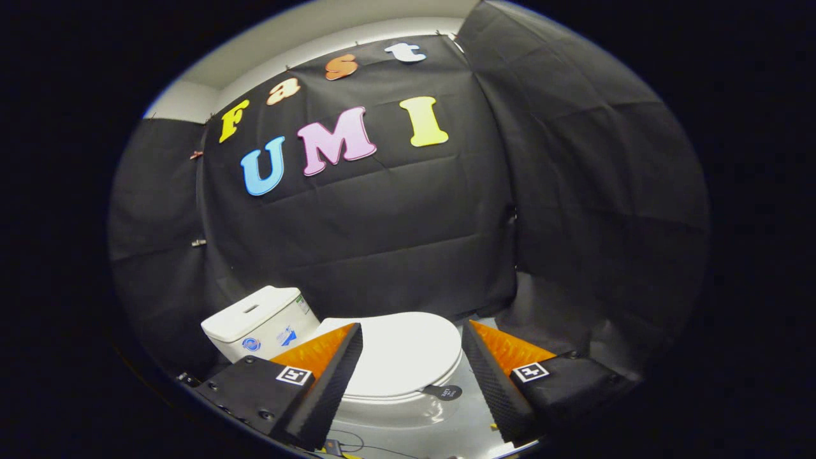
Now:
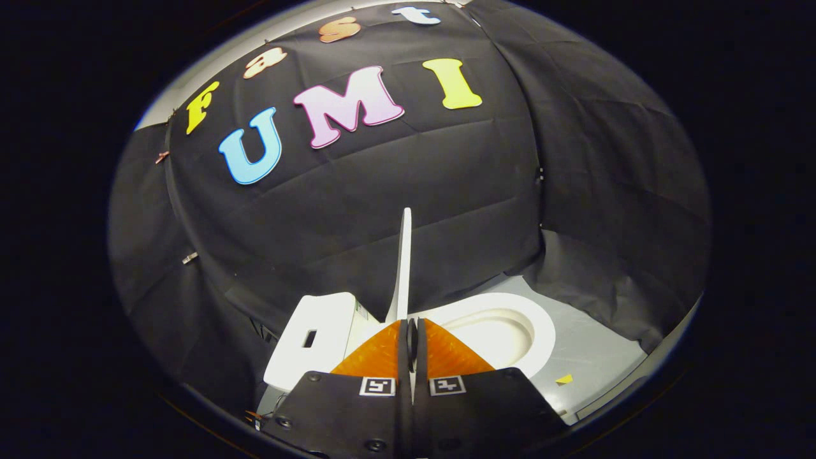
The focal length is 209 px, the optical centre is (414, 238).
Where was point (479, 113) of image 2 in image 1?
[445, 149]
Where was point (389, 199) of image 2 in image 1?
[357, 225]
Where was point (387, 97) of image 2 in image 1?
[364, 136]
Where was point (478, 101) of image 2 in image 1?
[444, 137]
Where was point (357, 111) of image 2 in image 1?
[340, 148]
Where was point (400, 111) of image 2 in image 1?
[373, 149]
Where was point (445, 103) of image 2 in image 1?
[412, 141]
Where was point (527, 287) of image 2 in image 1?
[495, 328]
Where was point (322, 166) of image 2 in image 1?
[310, 191]
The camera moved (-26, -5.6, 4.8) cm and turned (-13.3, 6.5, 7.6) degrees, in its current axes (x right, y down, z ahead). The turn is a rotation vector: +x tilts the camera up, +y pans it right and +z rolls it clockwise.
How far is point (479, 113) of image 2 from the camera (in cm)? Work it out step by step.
Match in image 1: (445, 149)
Lens distortion: too large to triangulate
Depth by eye ≈ 61.5 cm
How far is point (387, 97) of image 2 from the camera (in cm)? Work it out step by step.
Match in image 1: (364, 136)
Lens distortion: too large to triangulate
Depth by eye ≈ 56.1 cm
